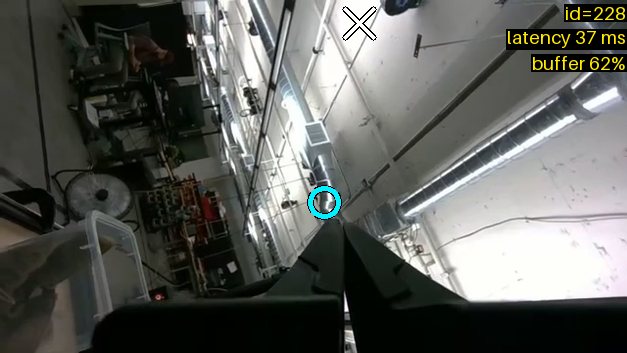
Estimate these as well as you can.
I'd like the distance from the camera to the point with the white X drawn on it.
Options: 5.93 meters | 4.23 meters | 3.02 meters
3.02 meters
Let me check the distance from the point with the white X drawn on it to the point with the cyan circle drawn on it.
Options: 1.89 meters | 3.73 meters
1.89 meters
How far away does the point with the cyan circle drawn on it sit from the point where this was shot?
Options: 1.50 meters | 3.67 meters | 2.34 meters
3.67 meters
